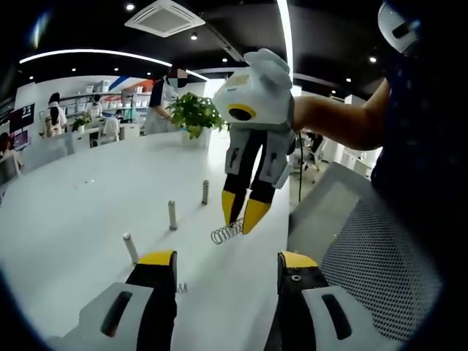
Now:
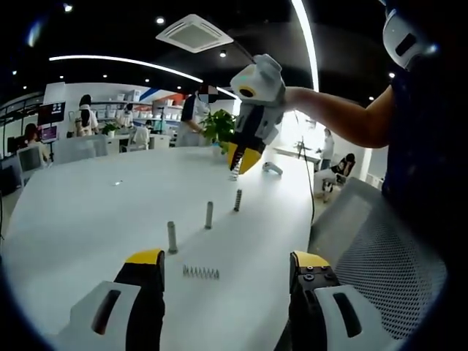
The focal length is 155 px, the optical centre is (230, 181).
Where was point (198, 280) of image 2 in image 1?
hidden
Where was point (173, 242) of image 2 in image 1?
[137, 251]
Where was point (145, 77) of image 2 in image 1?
[115, 66]
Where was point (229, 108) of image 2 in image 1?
[198, 91]
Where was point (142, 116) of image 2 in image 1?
[112, 106]
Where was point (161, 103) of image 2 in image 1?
[131, 91]
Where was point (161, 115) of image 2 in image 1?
[130, 103]
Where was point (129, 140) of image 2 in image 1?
[99, 133]
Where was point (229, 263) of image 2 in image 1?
[200, 268]
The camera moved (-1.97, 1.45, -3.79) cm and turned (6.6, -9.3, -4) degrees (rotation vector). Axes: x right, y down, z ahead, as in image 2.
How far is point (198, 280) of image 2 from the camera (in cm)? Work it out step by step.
Same point in image 1: hidden, so can't triangulate
Depth by eye ≈ 18.3 cm
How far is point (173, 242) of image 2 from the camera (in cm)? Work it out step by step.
Same point in image 1: (137, 251)
Lens distortion: too large to triangulate
Depth by eye ≈ 22.1 cm
